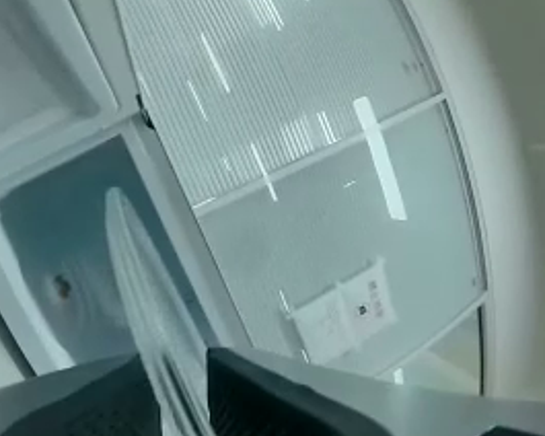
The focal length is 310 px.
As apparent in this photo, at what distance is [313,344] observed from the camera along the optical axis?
128.6cm

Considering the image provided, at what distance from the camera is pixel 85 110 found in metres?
0.195

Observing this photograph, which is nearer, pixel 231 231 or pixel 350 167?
pixel 231 231

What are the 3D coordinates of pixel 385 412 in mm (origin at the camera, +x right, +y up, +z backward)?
(27, -43, -66)

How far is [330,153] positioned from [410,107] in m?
0.478

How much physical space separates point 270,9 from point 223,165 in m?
0.648

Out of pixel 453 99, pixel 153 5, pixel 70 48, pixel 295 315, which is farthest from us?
pixel 453 99

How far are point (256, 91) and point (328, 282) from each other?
79.0 cm

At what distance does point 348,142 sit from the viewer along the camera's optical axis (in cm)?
124.5

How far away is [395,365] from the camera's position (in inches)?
58.55

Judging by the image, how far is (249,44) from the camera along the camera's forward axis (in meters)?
1.060

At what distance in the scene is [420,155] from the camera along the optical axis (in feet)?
4.571

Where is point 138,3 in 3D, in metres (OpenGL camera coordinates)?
(-0.436, 0.782, -0.892)

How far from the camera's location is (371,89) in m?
1.268

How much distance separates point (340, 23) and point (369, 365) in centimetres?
149.3

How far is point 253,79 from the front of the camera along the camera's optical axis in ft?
3.539

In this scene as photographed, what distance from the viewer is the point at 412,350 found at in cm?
151.6

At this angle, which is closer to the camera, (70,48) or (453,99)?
(70,48)

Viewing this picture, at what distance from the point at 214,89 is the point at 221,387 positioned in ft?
3.547

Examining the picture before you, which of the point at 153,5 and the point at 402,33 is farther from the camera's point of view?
the point at 402,33

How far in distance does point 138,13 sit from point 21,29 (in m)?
1.083

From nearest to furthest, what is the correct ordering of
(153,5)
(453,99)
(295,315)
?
(153,5), (295,315), (453,99)

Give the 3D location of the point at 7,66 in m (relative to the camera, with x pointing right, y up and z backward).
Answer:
(-0.135, 0.082, -0.112)
